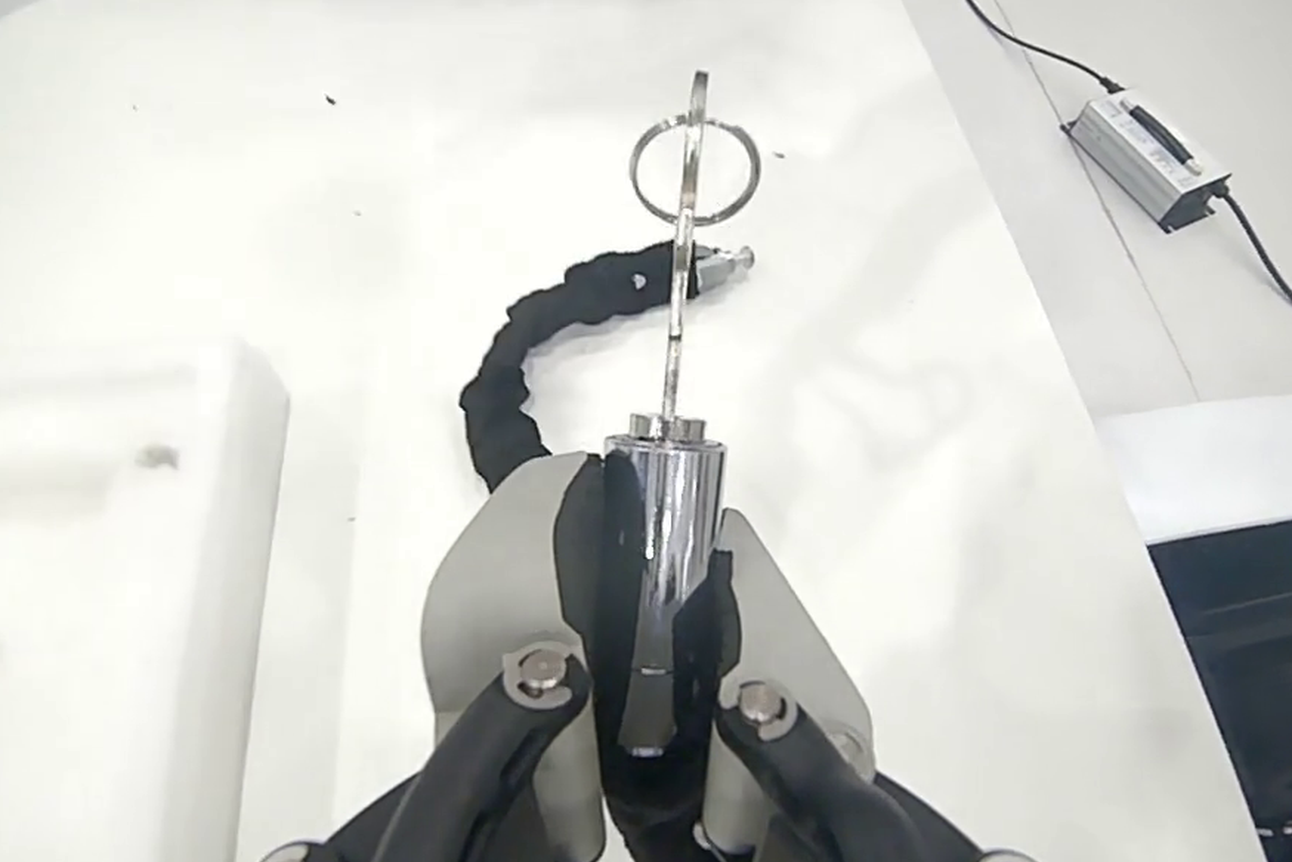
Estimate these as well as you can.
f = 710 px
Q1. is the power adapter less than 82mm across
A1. no

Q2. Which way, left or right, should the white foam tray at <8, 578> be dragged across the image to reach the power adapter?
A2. right

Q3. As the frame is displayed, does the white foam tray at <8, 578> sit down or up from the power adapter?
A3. down

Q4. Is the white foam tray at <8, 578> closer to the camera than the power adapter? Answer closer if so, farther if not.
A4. closer

